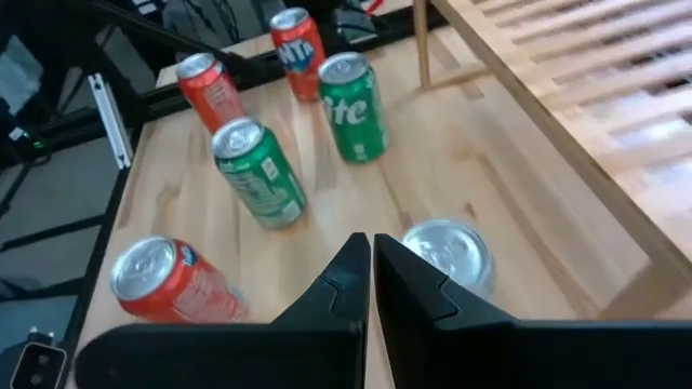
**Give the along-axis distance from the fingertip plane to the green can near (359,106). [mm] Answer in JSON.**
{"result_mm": 282}

